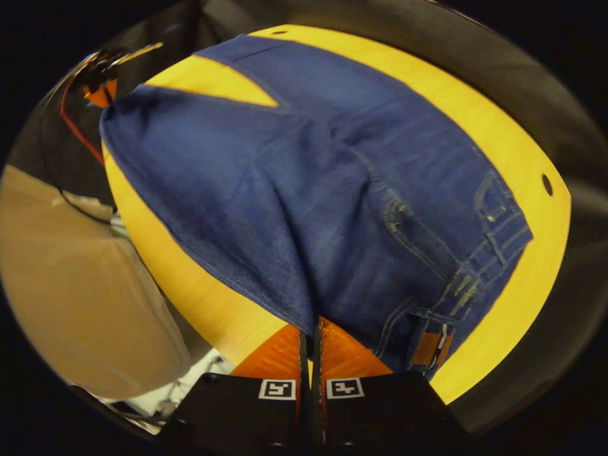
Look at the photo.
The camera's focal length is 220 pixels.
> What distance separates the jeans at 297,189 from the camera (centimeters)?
around 19.2 cm
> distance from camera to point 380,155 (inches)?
around 7.8 in
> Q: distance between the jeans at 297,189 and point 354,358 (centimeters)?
around 16.1 cm
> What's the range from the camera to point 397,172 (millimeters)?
around 192 mm
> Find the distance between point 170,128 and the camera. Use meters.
around 0.237 m
